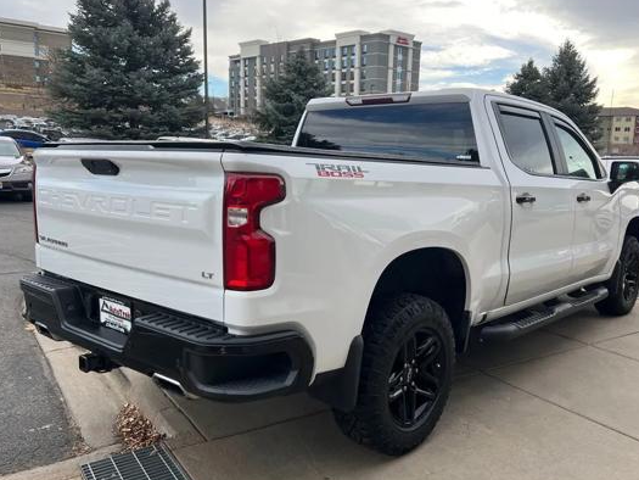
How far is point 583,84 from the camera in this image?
26.5 m

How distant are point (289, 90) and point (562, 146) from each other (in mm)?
14709

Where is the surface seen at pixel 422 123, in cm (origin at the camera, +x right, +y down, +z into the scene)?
(70, -79, 395)

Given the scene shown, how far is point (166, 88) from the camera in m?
17.7

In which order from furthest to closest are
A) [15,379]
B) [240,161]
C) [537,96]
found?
[537,96] → [15,379] → [240,161]

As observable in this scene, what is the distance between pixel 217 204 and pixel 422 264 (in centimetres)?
152

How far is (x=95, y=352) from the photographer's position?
9.51 feet

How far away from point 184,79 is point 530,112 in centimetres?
1521

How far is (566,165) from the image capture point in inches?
180

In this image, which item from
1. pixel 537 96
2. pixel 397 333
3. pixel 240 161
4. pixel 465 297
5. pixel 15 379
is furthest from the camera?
pixel 537 96

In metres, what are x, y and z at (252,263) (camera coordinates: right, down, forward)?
(-0.26, 0.09, 2.27)

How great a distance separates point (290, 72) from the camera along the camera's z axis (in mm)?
18472

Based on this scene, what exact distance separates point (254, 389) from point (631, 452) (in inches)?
90.0

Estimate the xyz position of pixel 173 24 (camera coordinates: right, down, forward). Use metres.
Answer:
(-4.35, -6.42, 17.77)

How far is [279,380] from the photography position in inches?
95.0

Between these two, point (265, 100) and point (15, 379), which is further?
point (265, 100)

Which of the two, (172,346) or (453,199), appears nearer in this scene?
(172,346)

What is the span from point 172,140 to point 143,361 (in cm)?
98

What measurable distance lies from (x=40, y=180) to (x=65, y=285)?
2.16 feet

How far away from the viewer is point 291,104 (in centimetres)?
1841

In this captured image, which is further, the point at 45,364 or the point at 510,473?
the point at 45,364

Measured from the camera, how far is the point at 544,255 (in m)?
4.12

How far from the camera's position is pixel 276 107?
18570mm
